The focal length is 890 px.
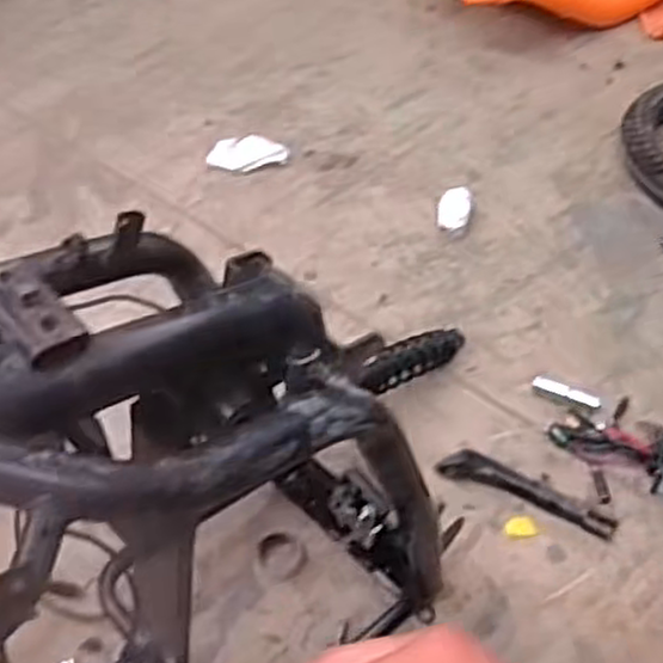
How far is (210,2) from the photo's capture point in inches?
62.56

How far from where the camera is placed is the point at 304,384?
50.4 centimetres

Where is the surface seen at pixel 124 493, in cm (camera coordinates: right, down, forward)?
(-9.6, 7.5, 43.1)

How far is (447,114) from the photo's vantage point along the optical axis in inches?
54.19

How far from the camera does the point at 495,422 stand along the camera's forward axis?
40.40 inches

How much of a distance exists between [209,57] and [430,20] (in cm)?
39.0

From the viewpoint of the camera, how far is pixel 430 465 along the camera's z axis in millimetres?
990

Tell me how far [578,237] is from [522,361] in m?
0.255

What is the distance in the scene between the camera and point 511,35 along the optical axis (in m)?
1.517

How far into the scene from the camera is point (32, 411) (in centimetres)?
45.5

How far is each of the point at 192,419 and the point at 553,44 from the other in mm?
1194

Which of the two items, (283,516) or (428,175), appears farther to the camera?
(428,175)

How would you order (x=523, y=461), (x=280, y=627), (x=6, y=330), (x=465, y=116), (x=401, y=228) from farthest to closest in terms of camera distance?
(x=465, y=116)
(x=401, y=228)
(x=523, y=461)
(x=280, y=627)
(x=6, y=330)

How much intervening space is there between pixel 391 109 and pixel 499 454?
63.8cm

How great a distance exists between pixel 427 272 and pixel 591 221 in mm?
259

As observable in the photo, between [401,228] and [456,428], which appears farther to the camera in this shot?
[401,228]

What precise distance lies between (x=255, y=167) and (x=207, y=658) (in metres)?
0.701

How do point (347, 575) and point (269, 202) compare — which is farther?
point (269, 202)

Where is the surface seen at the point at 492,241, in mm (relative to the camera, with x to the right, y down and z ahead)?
(221, -123, 1206)

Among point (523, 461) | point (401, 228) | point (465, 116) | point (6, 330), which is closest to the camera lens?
point (6, 330)

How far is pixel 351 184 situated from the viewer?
1.287 m

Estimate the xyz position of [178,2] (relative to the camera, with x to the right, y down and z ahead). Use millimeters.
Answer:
(-277, -595, 1602)

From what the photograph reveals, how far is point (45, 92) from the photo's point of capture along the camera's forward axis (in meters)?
1.431
